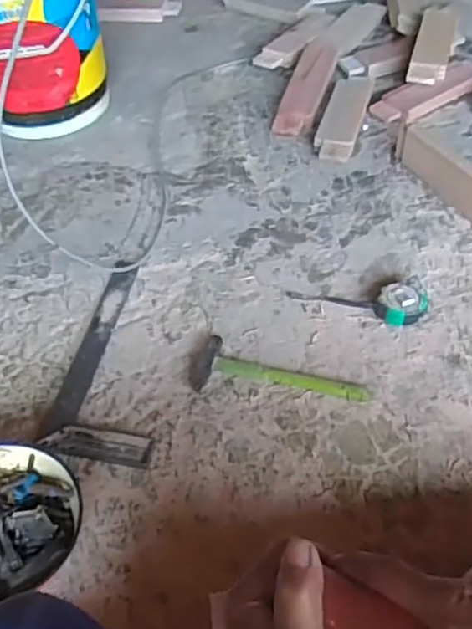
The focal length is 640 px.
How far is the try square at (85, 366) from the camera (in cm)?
92.8
